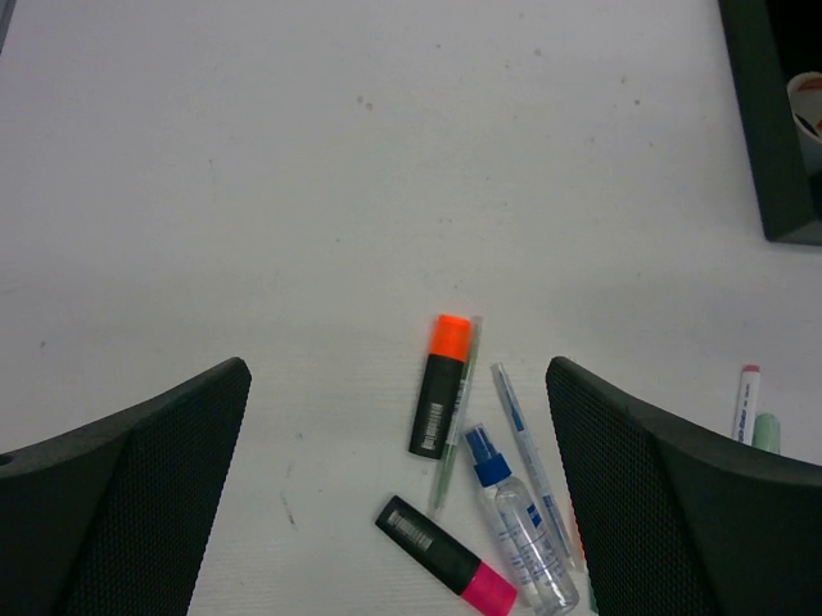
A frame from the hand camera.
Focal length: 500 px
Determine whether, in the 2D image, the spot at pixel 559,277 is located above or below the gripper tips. Above
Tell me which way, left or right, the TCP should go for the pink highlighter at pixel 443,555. right
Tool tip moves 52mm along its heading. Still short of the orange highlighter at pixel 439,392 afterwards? Yes
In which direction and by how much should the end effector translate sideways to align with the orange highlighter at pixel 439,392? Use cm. 2.4 to the right
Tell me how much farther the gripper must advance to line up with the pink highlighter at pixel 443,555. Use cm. 1.7
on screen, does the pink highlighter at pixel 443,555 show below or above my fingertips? Below
